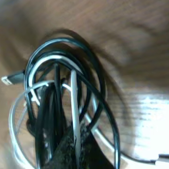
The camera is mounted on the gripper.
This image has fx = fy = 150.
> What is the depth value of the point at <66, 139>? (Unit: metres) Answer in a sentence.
Looking through the camera, the point at <66, 139> is about 0.073 m away.
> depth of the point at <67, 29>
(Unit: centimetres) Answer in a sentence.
The camera is separated from the point at <67, 29> by 13.7 cm.
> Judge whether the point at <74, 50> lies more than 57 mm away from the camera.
Yes
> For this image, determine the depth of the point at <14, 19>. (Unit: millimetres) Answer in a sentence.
The point at <14, 19> sits 186 mm from the camera.
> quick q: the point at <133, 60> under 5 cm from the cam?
No
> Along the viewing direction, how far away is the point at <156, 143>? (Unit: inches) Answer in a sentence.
The point at <156, 143> appears at a camera distance of 4.6 in.
